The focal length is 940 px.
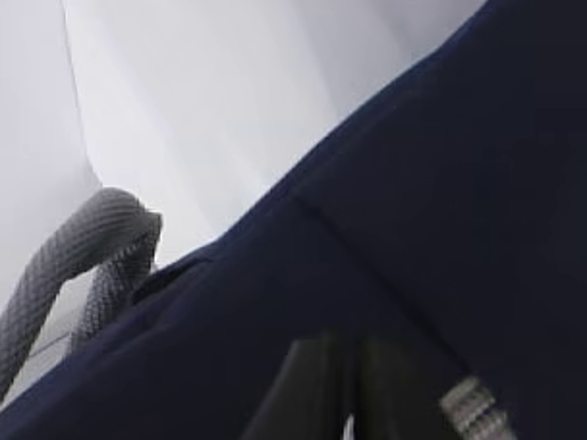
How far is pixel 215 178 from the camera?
1.922 feet

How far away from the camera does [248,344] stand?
0.537 feet

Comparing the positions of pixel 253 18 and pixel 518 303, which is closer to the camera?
pixel 518 303

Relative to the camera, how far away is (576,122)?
185 millimetres

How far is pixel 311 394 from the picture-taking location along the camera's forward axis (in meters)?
0.10

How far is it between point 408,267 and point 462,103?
39mm

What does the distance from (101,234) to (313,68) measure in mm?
157

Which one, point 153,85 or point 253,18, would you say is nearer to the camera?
point 253,18

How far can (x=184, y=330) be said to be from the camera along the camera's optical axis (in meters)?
0.17

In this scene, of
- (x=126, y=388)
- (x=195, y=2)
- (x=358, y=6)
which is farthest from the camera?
(x=195, y=2)

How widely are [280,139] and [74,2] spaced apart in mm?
245

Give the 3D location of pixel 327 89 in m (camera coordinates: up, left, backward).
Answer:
(0.053, -0.014, -0.384)

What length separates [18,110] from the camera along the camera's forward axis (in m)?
0.71

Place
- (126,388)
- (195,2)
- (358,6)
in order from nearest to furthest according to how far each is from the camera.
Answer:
(126,388) → (358,6) → (195,2)

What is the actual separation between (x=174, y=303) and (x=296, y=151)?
11.06 inches

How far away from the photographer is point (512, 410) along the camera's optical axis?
161mm

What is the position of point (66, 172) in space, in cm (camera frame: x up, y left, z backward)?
(4.1, 19.3, -82.3)

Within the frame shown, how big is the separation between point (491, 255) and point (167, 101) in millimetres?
430

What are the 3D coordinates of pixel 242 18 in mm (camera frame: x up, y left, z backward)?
(89, 22, -416)

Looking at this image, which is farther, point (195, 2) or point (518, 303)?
point (195, 2)

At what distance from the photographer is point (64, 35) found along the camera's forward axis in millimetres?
684

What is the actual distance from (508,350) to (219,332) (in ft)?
0.17

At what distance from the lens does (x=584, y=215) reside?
17.7cm
